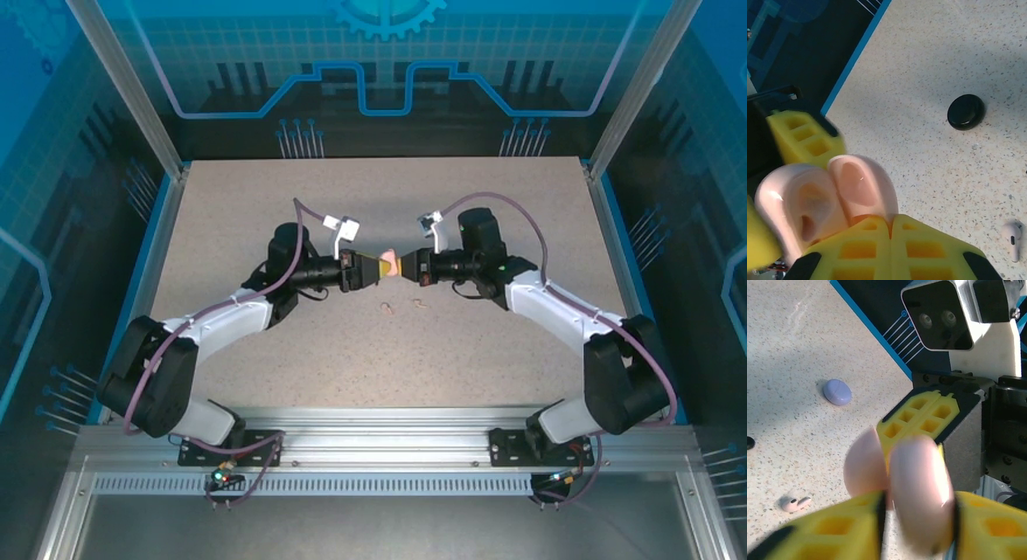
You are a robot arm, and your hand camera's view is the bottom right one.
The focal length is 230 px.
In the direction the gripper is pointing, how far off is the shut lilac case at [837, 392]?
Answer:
Approximately 28.8 cm.
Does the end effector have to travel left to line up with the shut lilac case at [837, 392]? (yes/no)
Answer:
Yes.
